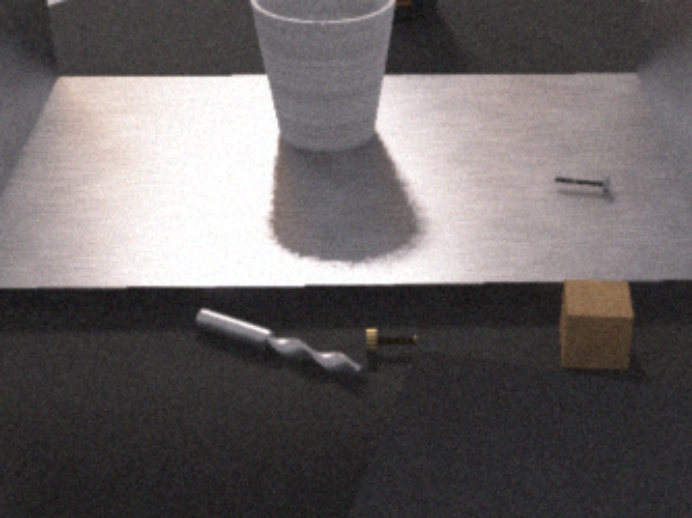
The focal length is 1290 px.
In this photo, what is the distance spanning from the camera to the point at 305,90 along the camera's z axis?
2.611 feet

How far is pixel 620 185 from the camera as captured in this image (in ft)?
2.561

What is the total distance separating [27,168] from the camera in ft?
2.658

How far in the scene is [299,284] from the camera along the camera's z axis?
0.694 meters

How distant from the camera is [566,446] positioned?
52.1 cm

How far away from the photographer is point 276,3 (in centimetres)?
83.1

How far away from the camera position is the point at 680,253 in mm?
713
